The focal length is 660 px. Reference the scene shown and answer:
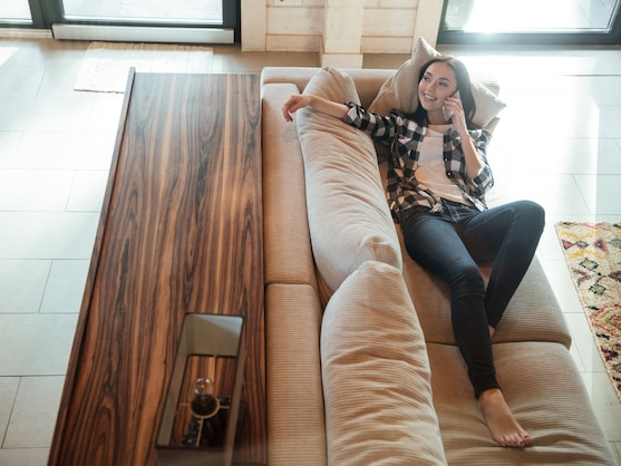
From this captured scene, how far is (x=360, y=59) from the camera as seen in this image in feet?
12.2

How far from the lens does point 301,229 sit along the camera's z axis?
1982mm

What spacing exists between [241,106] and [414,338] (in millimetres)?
1115

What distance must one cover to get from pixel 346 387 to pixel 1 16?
3371 mm

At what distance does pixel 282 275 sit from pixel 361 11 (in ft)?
7.19

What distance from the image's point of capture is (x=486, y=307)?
2.01m

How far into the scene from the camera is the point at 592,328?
2504mm

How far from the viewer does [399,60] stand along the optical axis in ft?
12.8

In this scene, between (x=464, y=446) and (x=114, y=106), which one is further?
(x=114, y=106)

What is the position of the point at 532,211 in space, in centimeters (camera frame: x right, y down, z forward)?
(70, -7, 209)

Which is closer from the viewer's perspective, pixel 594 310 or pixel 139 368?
pixel 139 368

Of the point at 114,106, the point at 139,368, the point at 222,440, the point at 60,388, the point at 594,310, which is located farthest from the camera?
the point at 114,106

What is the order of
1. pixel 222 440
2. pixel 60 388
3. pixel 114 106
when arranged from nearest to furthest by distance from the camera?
pixel 222 440, pixel 60 388, pixel 114 106

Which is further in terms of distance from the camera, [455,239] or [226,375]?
[455,239]

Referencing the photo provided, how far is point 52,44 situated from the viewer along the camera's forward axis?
12.4ft

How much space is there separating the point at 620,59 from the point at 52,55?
335cm

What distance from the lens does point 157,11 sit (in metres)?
3.88

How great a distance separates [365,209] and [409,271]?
11.9 inches

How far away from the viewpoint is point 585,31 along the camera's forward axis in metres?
4.13

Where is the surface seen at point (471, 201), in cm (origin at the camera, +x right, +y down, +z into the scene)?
(57, -11, 234)

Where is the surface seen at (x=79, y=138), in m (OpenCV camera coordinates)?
(-1.10, -0.45, 3.14)

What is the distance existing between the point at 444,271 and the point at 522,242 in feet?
0.84

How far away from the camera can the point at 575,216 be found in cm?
297
